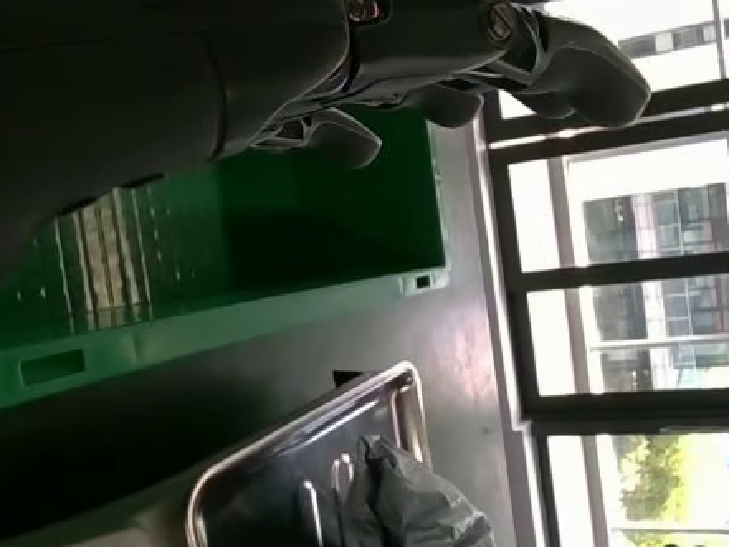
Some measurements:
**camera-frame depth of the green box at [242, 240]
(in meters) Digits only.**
0.48

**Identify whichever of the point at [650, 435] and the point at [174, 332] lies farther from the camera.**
point at [650, 435]

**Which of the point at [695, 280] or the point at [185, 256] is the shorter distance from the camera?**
point at [185, 256]

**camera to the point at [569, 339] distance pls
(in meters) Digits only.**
3.32

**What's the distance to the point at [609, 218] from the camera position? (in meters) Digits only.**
3.17

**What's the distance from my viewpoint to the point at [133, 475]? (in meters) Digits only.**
0.38

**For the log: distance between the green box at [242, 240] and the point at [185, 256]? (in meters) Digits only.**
0.06

